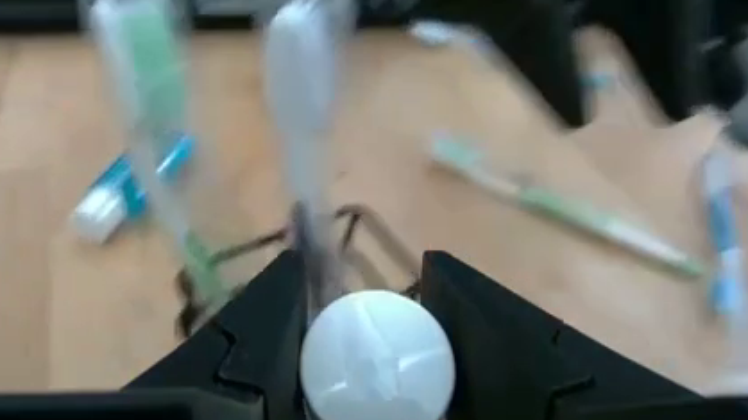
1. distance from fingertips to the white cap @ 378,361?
~3.2 centimeters.
